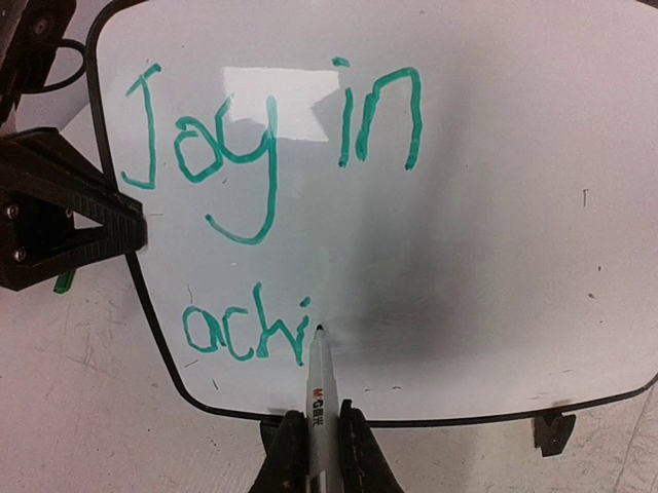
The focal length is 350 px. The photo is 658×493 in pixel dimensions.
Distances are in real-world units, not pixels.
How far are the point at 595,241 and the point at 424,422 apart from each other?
0.125 metres

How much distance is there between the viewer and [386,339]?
0.149 m

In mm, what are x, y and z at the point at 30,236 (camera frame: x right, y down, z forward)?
(-133, -6, 124)

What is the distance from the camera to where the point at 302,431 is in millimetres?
81

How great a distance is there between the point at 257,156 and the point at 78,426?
25.2 cm

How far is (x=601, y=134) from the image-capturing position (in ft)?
0.322

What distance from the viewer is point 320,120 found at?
4.40 inches

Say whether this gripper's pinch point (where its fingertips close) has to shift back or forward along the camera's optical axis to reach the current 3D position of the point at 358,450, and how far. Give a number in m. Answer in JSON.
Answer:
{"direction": "back", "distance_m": 0.023}

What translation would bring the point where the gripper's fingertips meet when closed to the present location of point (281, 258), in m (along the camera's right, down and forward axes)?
(-0.018, -0.048, 0.043)

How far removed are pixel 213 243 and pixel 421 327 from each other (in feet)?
0.305

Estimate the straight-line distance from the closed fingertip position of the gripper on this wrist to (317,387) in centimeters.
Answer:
1.4

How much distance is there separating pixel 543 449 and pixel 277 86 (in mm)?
224

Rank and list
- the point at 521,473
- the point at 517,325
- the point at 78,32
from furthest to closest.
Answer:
the point at 78,32, the point at 521,473, the point at 517,325

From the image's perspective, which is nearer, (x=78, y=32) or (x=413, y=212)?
(x=413, y=212)

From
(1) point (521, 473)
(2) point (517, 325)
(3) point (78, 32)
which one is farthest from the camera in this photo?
(3) point (78, 32)

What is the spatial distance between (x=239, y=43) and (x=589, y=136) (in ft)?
0.424

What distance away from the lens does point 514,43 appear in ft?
0.298

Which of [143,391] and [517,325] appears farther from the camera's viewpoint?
[143,391]

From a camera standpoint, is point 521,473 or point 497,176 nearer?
point 497,176

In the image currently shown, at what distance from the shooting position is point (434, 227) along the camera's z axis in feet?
0.407

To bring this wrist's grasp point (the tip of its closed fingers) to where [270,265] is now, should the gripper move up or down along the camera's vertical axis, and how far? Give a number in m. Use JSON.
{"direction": "up", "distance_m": 0.045}

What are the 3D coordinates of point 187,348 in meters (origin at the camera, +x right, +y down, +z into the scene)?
(-0.069, 0.051, 0.169)

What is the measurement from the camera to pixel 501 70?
0.096m

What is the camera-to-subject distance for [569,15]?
82mm

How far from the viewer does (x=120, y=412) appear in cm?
21.1

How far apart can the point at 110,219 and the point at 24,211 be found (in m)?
0.047

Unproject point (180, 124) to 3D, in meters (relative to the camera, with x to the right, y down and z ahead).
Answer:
(-0.051, -0.046, 0.117)
